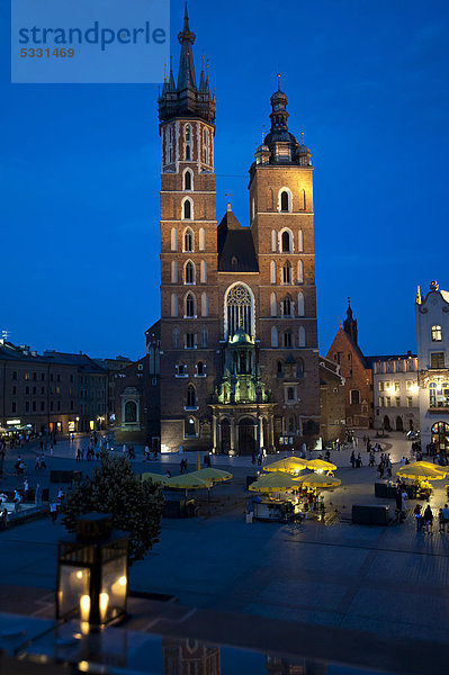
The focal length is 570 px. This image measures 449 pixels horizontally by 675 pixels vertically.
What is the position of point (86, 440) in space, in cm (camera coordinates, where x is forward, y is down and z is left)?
(7325, 1324, 1780)

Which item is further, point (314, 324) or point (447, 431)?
point (314, 324)

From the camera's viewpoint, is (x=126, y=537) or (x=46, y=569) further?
(x=46, y=569)

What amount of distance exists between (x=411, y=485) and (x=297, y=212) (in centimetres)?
3610

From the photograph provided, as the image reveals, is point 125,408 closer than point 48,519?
No

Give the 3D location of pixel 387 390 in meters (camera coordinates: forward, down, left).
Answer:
(78.19, 7.34, -22.40)

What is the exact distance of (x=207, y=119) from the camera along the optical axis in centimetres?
6247

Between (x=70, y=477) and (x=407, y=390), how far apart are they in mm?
51321

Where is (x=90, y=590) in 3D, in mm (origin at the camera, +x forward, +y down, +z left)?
(10984, 4872, 2583)

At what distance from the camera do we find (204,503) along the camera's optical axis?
31.2m

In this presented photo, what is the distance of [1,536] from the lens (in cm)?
2441

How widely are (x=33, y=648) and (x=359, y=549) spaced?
49.2 feet

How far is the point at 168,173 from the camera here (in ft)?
197

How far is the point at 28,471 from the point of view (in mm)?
44094

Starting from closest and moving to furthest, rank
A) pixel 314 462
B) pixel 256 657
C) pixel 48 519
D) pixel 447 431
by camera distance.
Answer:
pixel 256 657, pixel 48 519, pixel 314 462, pixel 447 431

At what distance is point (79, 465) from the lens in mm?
48469

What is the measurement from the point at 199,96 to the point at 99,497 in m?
56.1

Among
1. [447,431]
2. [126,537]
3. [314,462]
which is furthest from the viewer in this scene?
[447,431]

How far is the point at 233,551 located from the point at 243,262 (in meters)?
43.0

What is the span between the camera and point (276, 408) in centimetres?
5828

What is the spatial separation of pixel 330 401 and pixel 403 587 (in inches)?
1812

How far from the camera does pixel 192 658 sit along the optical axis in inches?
360

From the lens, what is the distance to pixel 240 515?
92.1 ft
